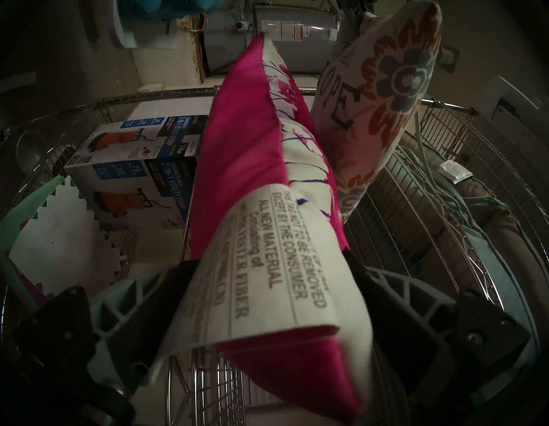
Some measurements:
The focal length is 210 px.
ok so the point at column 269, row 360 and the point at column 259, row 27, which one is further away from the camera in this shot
The point at column 259, row 27.
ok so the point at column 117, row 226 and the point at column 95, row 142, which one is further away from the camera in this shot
The point at column 117, row 226.
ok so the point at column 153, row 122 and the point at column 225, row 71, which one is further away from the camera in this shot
The point at column 225, row 71.
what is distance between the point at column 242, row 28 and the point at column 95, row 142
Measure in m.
1.769 meters.
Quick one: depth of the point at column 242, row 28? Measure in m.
1.567 meters.
